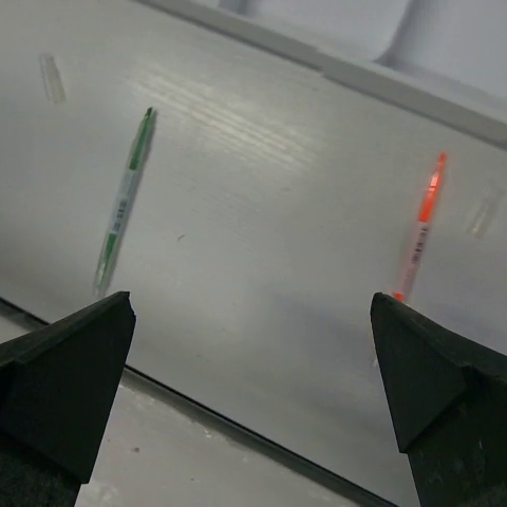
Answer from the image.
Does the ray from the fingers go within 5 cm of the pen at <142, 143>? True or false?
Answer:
False
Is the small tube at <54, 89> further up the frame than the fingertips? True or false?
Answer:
True
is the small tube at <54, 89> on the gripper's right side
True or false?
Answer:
False
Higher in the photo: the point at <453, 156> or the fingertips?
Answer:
The point at <453, 156>
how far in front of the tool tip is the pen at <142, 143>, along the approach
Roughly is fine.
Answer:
16 cm
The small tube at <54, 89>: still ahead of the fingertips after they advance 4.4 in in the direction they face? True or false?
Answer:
True
